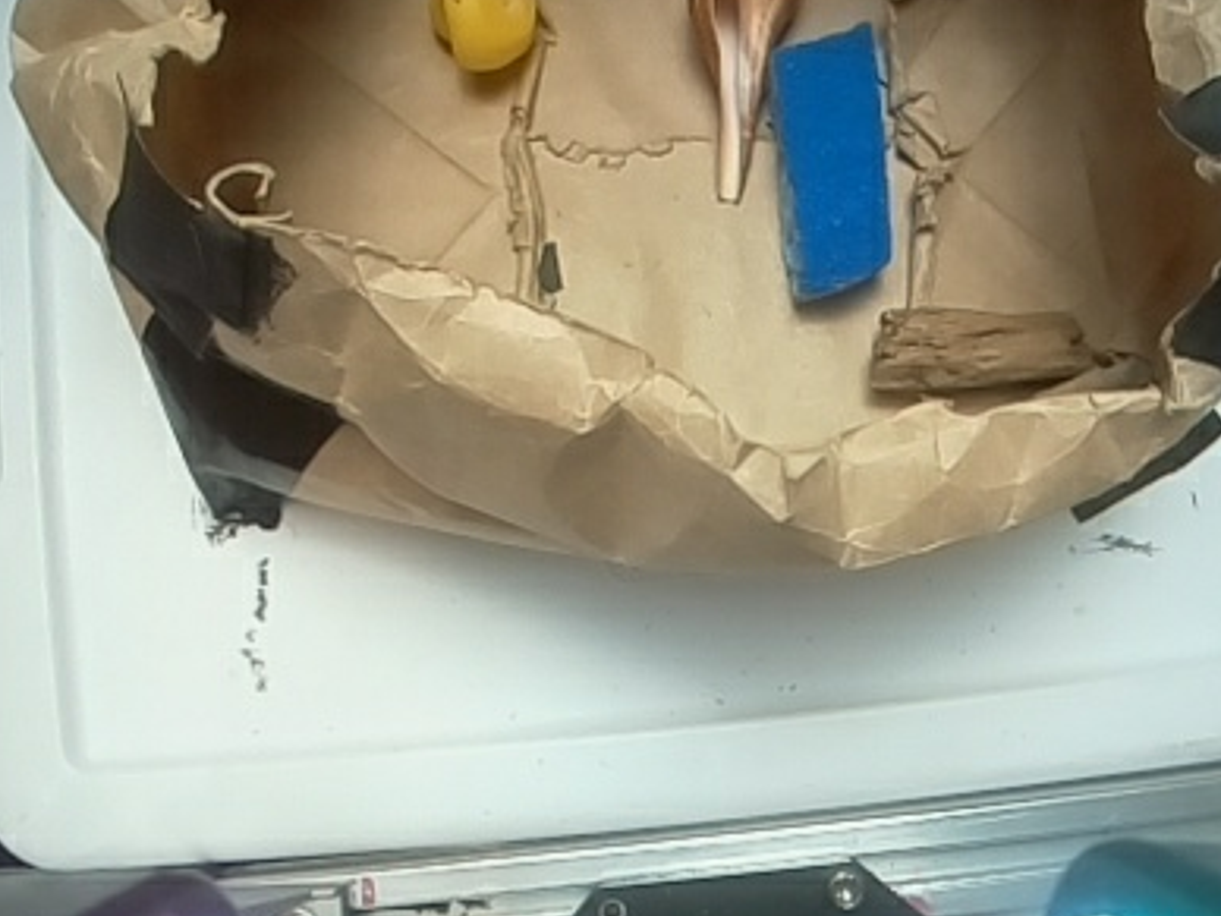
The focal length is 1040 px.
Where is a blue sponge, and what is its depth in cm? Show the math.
Position in the image: (829, 99)
Edge pixels: (822, 39), (842, 286)
Span in pixels = √((842 - 822)² + (286 - 39)²) = 248 px
True span ≈ 6.8 cm
Depth = focal length × true span / span in pixels = 1040 × 6.8 / 248 = 28.5 cm
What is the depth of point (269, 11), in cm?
28.8
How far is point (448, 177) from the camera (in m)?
0.286
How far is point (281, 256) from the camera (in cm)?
16.7
